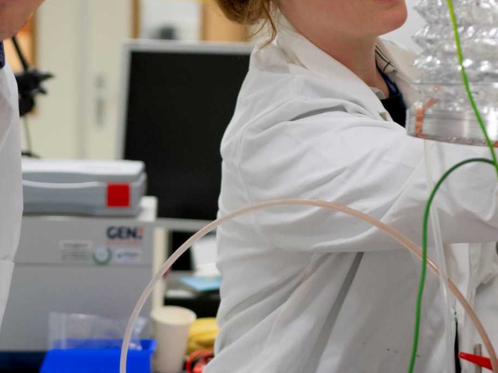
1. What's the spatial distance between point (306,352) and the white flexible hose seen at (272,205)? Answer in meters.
0.213m or so.
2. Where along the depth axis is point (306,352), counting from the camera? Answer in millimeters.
Point (306,352) sits about 2146mm away.
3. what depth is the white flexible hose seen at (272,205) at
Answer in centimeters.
Roughly 202.7cm from the viewpoint.
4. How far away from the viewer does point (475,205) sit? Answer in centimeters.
Looks like 187.9cm.
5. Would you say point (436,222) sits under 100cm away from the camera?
no
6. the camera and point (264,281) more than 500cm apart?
no
